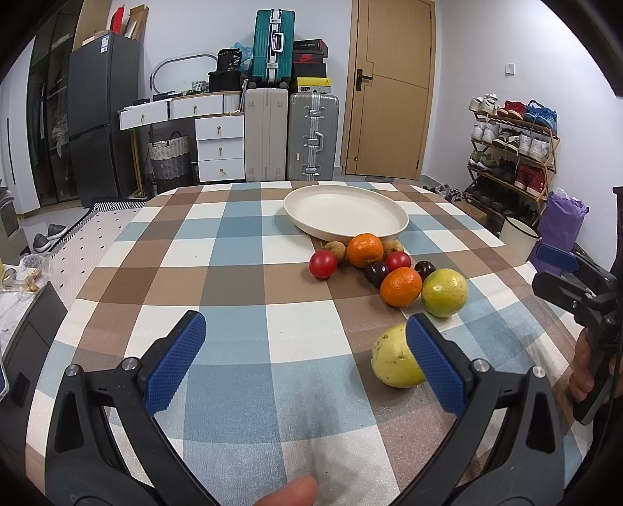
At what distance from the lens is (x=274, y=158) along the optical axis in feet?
5.295

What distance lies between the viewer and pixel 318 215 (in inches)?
15.20

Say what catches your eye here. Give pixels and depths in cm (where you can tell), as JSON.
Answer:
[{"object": "yellow fruit", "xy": [393, 362], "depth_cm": 13.2}, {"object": "cream plate", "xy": [345, 212], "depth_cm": 40.3}, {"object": "green-yellow citrus", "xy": [444, 292], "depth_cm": 18.8}, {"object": "shoe rack", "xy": [510, 156]}]

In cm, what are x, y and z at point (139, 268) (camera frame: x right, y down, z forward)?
(-20.4, 3.0, 24.6)

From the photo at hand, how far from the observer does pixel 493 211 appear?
1215 millimetres

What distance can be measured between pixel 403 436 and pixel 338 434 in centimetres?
4.7

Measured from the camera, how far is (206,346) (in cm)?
17.3

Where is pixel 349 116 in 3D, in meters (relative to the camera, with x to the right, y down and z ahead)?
(0.407, -1.166, 1.945)

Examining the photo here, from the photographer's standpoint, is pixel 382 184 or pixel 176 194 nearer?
pixel 176 194

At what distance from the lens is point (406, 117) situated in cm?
198.4

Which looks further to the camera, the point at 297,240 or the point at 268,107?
the point at 268,107

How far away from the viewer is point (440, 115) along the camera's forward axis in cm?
189.7

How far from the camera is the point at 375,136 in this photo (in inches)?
81.60

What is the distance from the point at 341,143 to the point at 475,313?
2132 mm

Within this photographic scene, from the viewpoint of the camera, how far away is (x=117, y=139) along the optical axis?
1272mm

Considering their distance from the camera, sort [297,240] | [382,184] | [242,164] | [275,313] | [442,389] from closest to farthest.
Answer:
[442,389], [275,313], [297,240], [382,184], [242,164]

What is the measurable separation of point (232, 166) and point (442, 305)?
5.469 feet

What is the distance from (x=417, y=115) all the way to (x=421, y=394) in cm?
255.3
